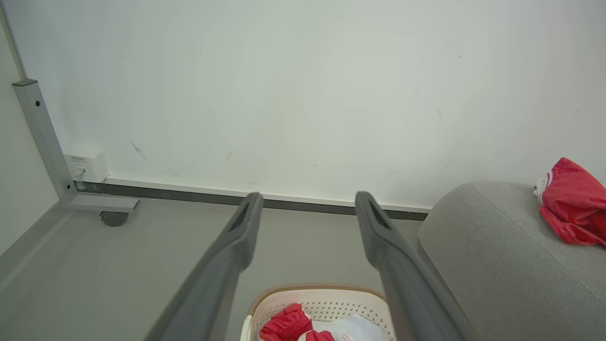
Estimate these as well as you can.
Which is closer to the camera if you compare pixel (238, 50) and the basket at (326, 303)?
Pretty sure it's the basket at (326, 303).

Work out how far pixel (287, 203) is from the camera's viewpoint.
That's 0.846 metres.

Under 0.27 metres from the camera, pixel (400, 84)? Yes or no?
No.

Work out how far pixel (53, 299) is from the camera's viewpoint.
Roughly 0.463 metres from the viewpoint.

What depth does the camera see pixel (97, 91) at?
Somewhere near 0.588 metres.

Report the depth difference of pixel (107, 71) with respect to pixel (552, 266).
Roughly 0.179 metres.

